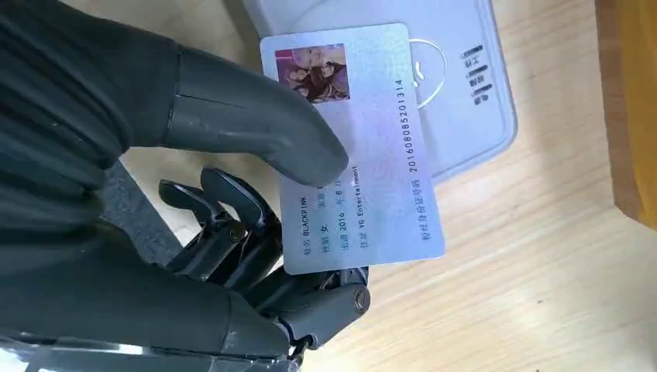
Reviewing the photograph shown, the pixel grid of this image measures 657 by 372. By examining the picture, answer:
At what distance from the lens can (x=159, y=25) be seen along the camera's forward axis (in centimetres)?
17.6

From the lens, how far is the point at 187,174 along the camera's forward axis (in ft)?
0.653

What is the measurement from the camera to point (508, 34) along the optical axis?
180 mm

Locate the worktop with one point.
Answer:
(527, 280)

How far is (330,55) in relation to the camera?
0.146 meters

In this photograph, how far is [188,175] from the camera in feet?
0.654

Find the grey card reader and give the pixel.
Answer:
(465,85)
